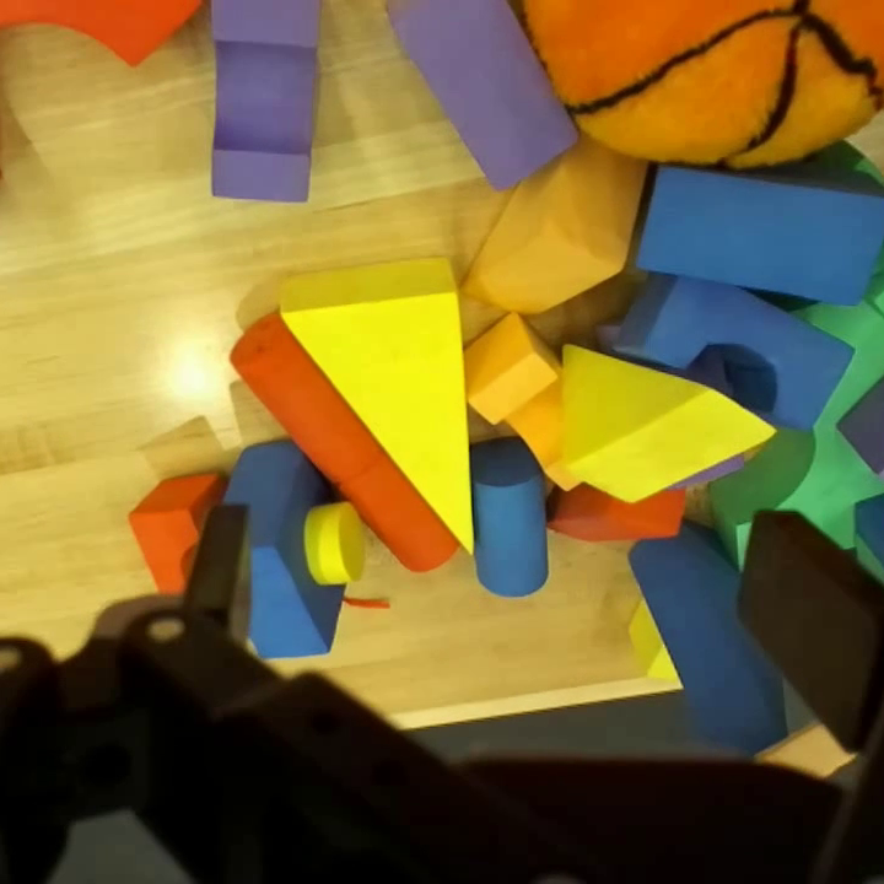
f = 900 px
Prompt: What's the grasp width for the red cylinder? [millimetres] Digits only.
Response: 31

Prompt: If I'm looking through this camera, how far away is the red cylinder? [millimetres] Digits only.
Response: 417

